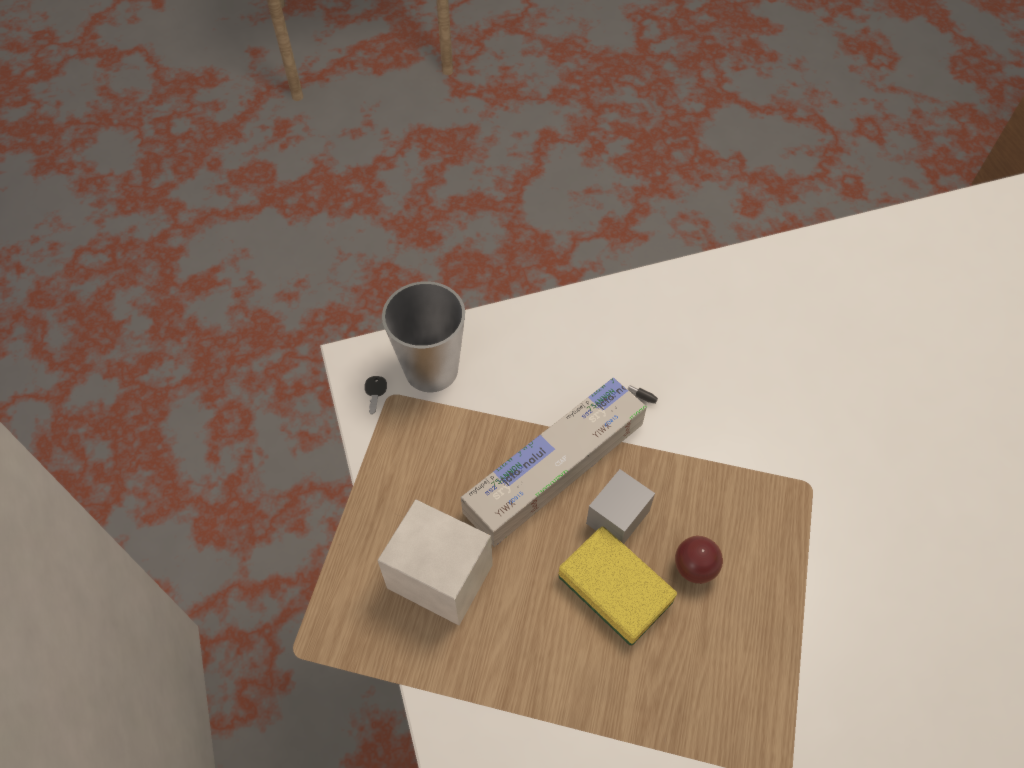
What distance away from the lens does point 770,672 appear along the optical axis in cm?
78.4

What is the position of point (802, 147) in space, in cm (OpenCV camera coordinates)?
(68.8, -56.0, 213.1)

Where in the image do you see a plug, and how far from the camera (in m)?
(643, 394), 0.926 m

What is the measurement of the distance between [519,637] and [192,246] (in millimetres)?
1465

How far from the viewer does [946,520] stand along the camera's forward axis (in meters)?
0.860

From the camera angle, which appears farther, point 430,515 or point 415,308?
point 415,308

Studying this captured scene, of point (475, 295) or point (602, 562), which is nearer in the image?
point (602, 562)

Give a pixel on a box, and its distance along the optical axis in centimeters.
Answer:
(436, 561), 76.4 centimeters

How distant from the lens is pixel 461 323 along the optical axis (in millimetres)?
864

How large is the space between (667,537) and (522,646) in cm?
17.2

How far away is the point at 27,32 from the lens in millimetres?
2367

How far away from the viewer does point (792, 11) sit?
240.7 centimetres

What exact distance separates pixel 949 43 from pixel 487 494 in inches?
84.11

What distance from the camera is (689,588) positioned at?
0.825 m

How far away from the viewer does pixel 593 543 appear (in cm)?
82.2

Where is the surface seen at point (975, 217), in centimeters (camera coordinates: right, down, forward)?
(55.0, -19.8, 106.7)

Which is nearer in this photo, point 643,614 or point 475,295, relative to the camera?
point 643,614

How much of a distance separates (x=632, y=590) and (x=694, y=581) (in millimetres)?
58

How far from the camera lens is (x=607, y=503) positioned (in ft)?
2.711
